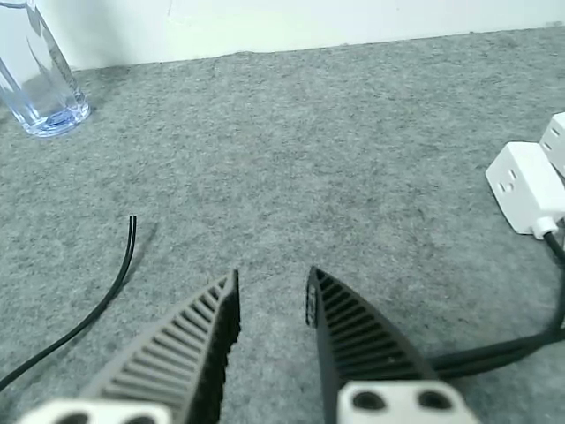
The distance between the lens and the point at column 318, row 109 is 34.0 cm.
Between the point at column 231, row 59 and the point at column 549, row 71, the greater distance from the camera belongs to the point at column 231, row 59.
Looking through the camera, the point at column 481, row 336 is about 19.3 cm away.
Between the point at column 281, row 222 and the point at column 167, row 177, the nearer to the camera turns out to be the point at column 281, row 222.
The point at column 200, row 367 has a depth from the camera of 8.6 cm.
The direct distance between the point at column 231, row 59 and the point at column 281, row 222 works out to 23.9 cm.
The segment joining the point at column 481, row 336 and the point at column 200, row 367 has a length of 15.9 cm.
